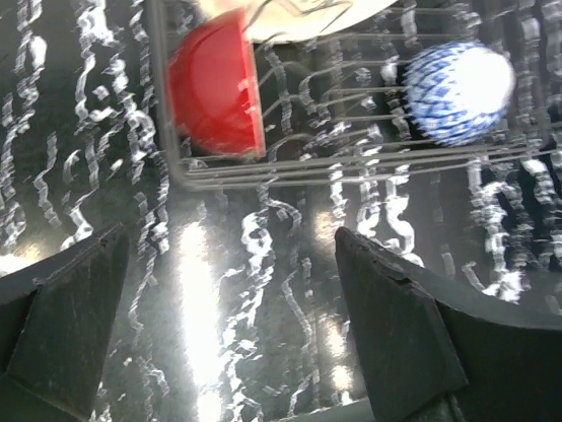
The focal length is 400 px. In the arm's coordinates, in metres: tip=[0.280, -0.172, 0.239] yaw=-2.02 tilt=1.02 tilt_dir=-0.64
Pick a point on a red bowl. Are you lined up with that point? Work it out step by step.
Red bowl: pixel (215, 90)
Where the gripper would land, going straight down: (165, 235)
Error right in the image ≈ 0.017 m
Error up in the image ≈ 0.098 m
Image right, in the arm's axes = (cos(yaw), sin(yaw)) = (cos(-2.02), sin(-2.02)) = (-0.434, -0.901)
Image up, in the arm's axes = (-sin(yaw), cos(yaw)) = (0.901, -0.434)
Move = error right · image right + error up · image up = 0.017 · (-0.434, -0.901) + 0.098 · (0.901, -0.434) = (0.081, -0.058) m
New position = tip + move = (0.280, -0.172) + (0.081, -0.058) = (0.361, -0.230) m
Distance to move = √(0.081² + (-0.058)²) = 0.100 m
Lined up (within 0.02 m)? 0.100 ≥ 0.02, so no
